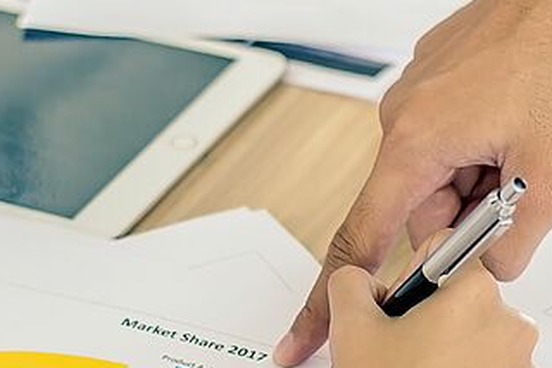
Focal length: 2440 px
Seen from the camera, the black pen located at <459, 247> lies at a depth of 105.0cm.
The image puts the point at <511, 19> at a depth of 114.8cm.
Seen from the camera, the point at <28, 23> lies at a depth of 131.2cm.
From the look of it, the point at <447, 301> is 104.1cm from the camera.
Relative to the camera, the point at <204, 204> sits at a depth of 120.3cm.
